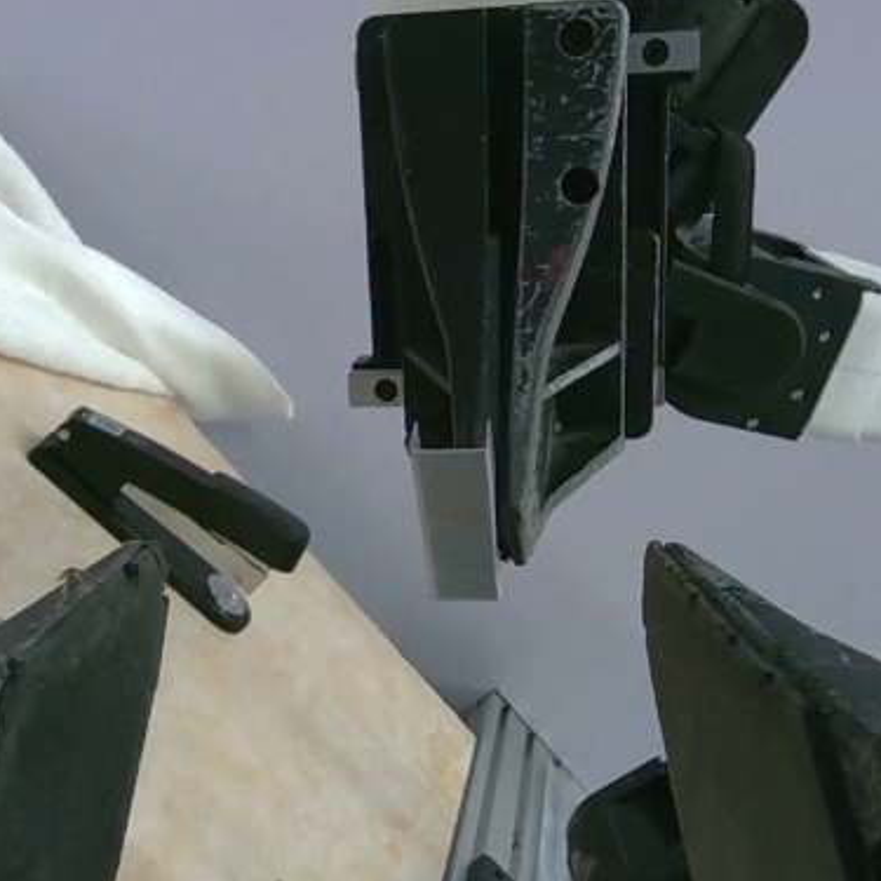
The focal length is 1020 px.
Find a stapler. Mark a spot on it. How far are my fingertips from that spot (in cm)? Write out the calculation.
Where the fingertips would meet: at (399, 564), depth ≈ 14.9 cm
Stapler: at (226, 536), depth ≈ 55.5 cm
Forward = object depth - fingertip depth = 55.5 - 14.9 = 40.6 cm
Right of the fingertips ≈ -9.4 cm
Down from the fingertips ≈ 3.8 cm
Distance = sqrt(forward^2 + right^2 + down^2) = sqrt(40.6^2 + (-9.4)^2 + 3.8^2) = 41.8 cm
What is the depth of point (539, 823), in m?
0.705
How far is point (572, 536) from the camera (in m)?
0.782
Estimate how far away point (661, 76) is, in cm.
23.3
